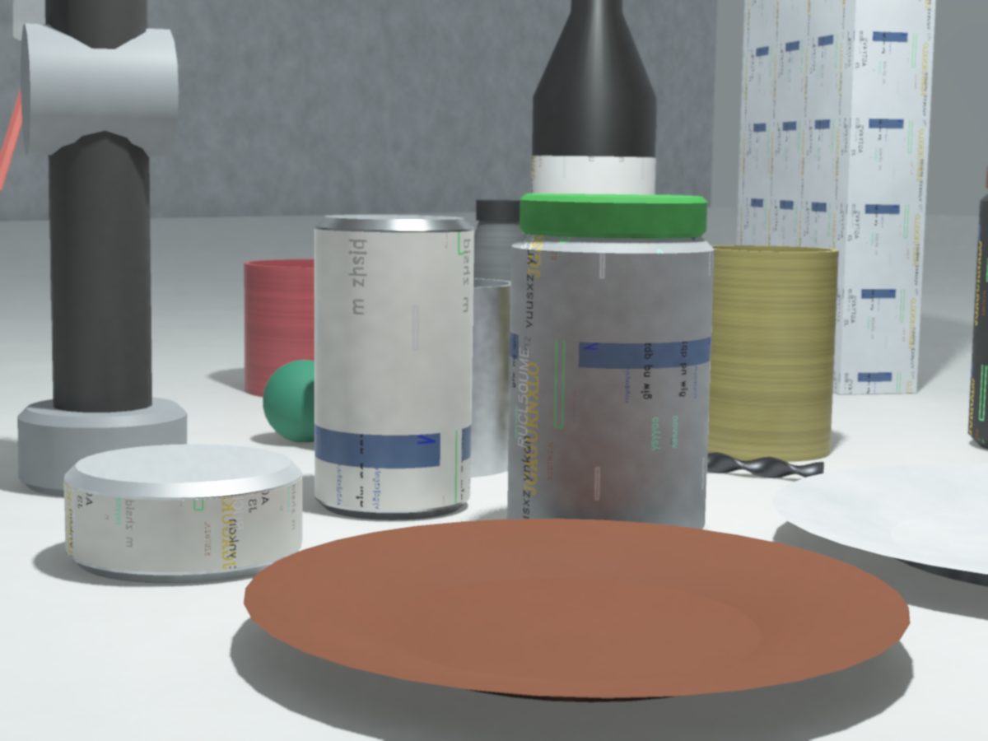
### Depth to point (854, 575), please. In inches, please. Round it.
20 in

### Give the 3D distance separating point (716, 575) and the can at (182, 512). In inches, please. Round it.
7 in

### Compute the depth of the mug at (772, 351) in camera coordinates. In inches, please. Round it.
31 in

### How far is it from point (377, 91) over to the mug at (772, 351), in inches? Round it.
155 in

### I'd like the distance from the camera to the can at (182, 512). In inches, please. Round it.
21 in

